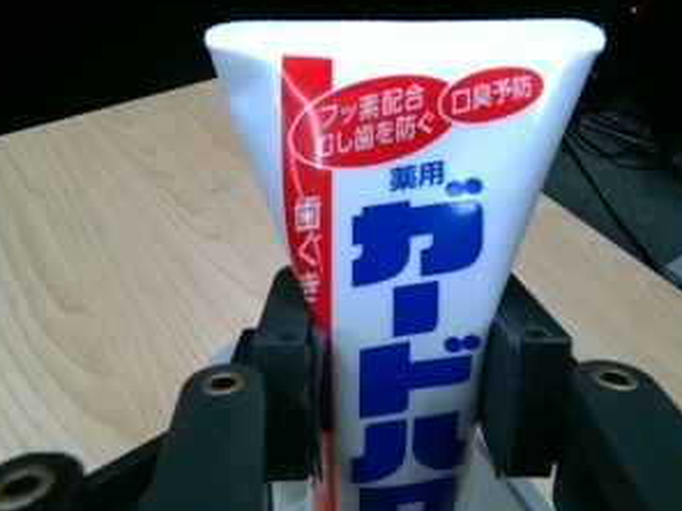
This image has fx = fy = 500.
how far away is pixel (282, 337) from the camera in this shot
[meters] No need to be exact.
Estimated at 0.07 meters.
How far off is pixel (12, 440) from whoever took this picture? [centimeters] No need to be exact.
Maybe 25 centimeters.
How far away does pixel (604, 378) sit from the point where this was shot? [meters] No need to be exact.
The depth is 0.07 meters.
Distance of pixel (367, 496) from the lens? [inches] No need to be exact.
Roughly 4 inches.
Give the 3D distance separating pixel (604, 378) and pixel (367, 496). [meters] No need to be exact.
Around 0.05 meters, point to point.
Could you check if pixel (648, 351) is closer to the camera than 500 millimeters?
yes
